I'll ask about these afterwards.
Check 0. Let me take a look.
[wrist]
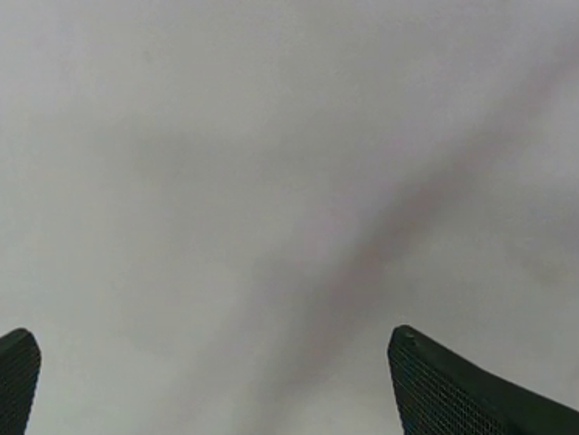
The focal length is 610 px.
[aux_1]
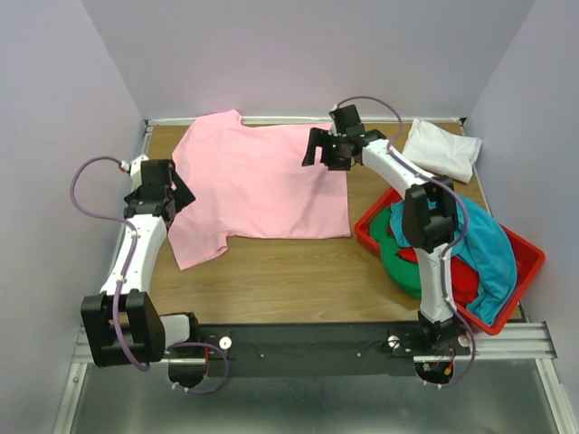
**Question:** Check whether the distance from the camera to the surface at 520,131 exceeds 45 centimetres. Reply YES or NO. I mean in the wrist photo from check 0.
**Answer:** NO.

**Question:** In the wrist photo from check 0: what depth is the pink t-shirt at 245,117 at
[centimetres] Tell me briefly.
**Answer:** Approximately 22.2 centimetres.

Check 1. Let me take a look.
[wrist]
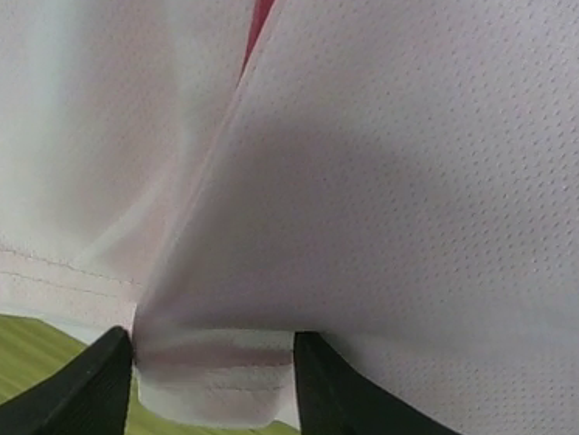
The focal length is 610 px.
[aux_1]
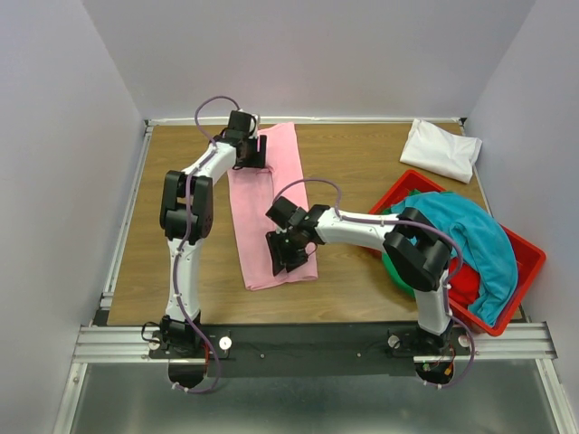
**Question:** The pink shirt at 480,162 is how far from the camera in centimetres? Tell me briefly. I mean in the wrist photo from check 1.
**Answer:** Around 10.2 centimetres.

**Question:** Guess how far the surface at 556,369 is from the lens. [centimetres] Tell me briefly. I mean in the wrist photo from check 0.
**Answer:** 20.1 centimetres from the camera.

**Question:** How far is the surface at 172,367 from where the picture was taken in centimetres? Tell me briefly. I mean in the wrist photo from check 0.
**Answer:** Maybe 25.4 centimetres.

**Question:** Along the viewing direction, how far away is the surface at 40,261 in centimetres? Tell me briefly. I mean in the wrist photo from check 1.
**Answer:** Roughly 14.6 centimetres.

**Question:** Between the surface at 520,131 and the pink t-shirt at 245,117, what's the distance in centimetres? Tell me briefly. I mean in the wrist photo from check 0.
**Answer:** 9.1 centimetres or so.

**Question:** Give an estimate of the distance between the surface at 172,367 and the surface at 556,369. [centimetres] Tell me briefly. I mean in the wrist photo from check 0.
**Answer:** Roughly 14.6 centimetres.

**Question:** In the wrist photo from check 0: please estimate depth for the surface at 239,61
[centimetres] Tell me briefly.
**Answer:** Around 21.9 centimetres.

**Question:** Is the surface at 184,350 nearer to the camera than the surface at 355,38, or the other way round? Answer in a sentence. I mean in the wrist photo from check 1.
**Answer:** The surface at 355,38 is the nearer one.

